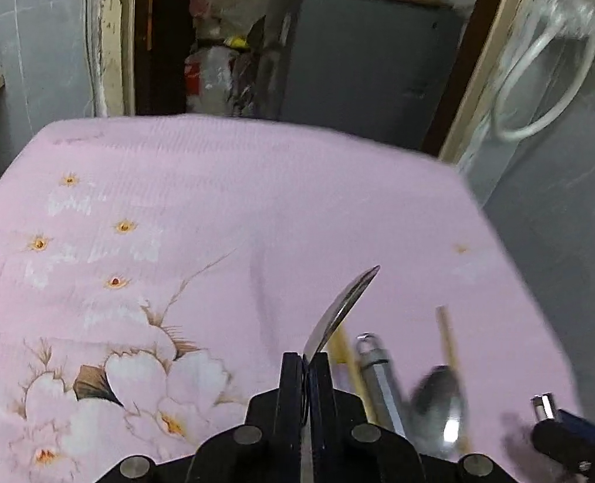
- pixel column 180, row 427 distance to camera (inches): 6.1
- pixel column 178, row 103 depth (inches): 51.7
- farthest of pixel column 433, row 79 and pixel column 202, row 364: pixel column 433, row 79
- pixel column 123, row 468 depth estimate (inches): 2.3
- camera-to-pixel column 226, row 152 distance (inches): 12.1
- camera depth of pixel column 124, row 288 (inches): 7.9
